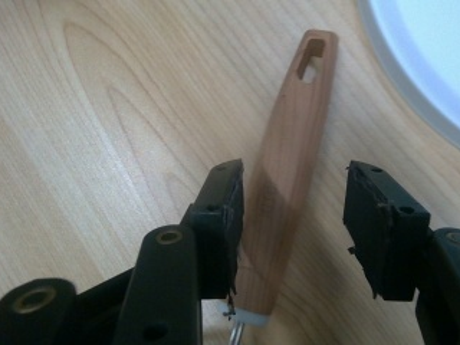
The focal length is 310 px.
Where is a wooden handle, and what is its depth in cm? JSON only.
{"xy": [281, 181], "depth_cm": 11.8}
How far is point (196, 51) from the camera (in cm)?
14.7
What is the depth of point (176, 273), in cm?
5.8
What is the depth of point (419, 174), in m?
0.140
